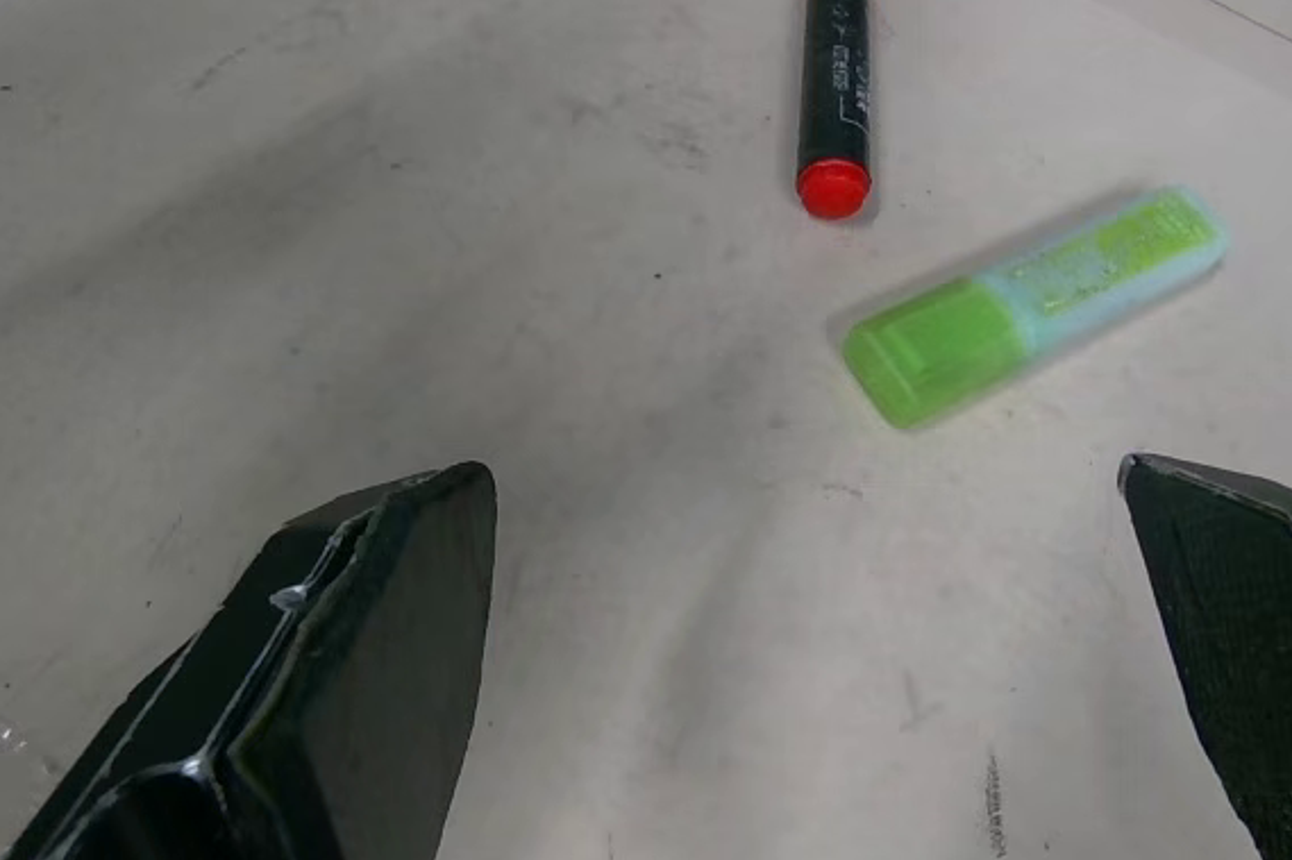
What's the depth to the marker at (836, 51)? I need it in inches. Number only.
9.3
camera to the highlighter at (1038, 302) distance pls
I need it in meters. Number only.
0.205
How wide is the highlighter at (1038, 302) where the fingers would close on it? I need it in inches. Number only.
1.1
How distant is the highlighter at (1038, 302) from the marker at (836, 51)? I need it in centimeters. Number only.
8.6
